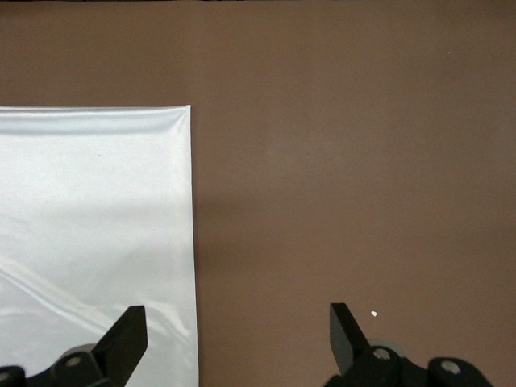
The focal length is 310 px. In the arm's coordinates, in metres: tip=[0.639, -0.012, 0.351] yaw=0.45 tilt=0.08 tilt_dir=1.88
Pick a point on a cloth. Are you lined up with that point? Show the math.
Cloth: pixel (89, 201)
Where the gripper would land: (249, 222)
Error right in the picture ≈ -0.261 m
Error up in the picture ≈ 0.039 m
Picture right, in the arm's axes = (cos(yaw), sin(yaw)) = (cos(0.45), sin(0.45)) = (0.900, 0.435)
Picture up, in the arm's axes = (-sin(yaw), cos(yaw)) = (-0.435, 0.900)
Move = error right × picture right + error up × picture up = -0.261 × (0.900, 0.435) + 0.039 × (-0.435, 0.900) = (-0.252, -0.078) m
Goal = tip + move = (0.639, -0.012) + (-0.252, -0.078) = (0.387, -0.090) m
Length of the move = √((-0.252)² + (-0.078)²) = 0.264 m
Lined up (within 0.02 m)? 0.264 ≥ 0.02, so no
